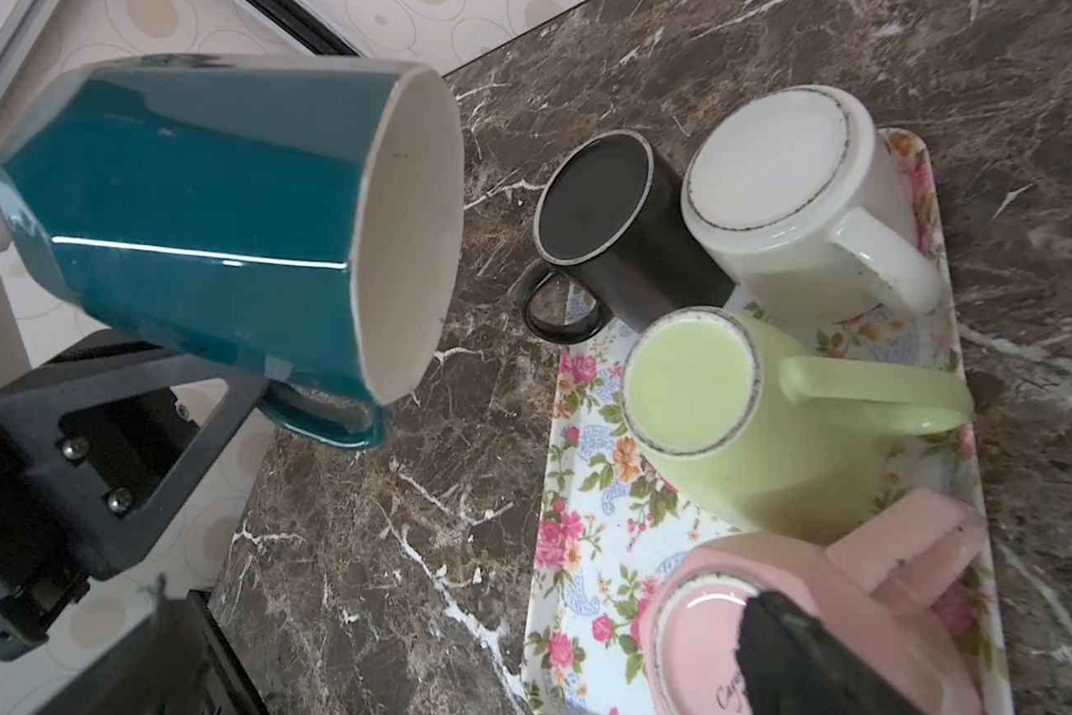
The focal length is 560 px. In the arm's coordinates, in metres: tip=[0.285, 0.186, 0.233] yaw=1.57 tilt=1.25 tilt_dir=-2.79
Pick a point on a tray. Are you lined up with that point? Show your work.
Tray: pixel (584, 590)
Going straight down, the gripper lands at: (880, 701)
Error right in the picture ≈ -0.133 m
Error up in the picture ≈ 0.056 m
Picture right, in the arm's axes = (cos(yaw), sin(yaw)) = (cos(1.57), sin(1.57)) = (0.001, 1.000)
Picture up, in the arm's axes = (-sin(yaw), cos(yaw)) = (-1.000, 0.001)
Move = error right · picture right + error up · picture up = -0.133 · (0.001, 1.000) + 0.056 · (-1.000, 0.001) = (-0.056, -0.133) m
Target = tip + move = (0.285, 0.186) + (-0.056, -0.133) = (0.229, 0.053) m
Distance to move = √((-0.056)² + (-0.133)²) = 0.144 m
Lined up (within 0.02 m)? 0.144 ≥ 0.02, so no
